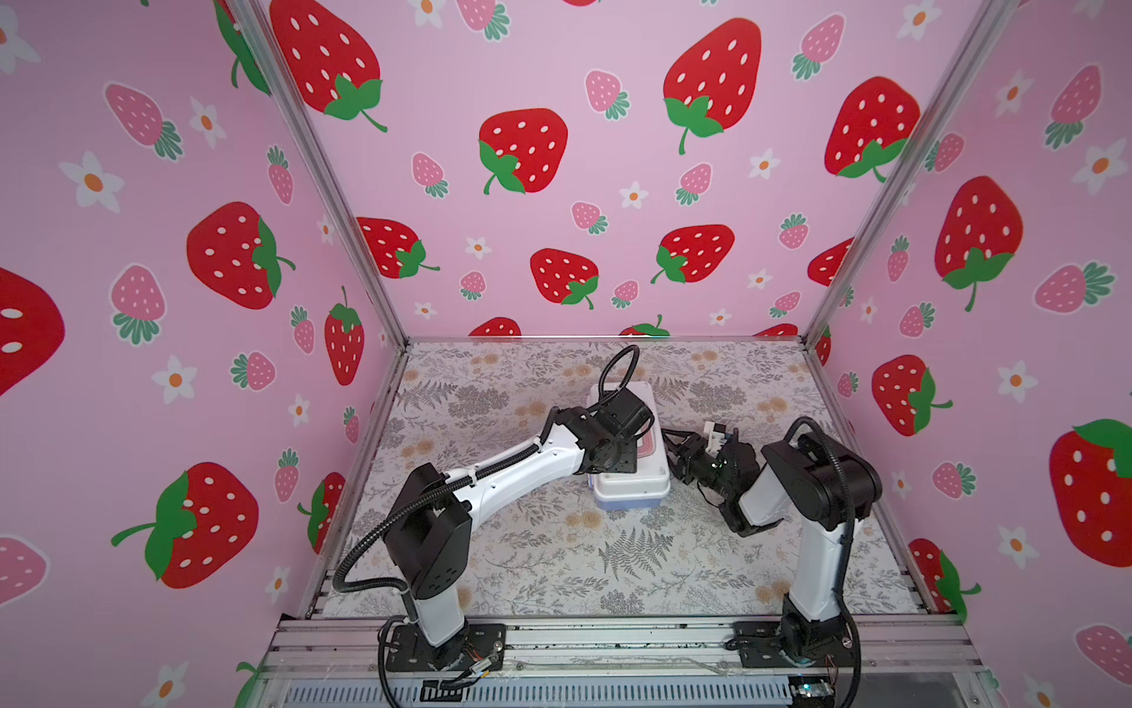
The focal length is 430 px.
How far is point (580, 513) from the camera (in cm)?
91.8
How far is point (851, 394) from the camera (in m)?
1.104
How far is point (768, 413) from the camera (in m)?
1.082
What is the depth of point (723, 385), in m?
1.137
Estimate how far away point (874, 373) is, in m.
1.008
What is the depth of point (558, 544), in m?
0.877
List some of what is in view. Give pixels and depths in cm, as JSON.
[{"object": "aluminium base rail frame", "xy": [684, 641], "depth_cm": 77.2}]
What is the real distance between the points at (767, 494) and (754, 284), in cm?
65.2
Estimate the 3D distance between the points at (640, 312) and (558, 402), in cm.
35.2
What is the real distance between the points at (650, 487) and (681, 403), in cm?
31.8
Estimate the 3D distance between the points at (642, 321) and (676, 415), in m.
0.307
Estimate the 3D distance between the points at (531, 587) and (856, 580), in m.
0.628
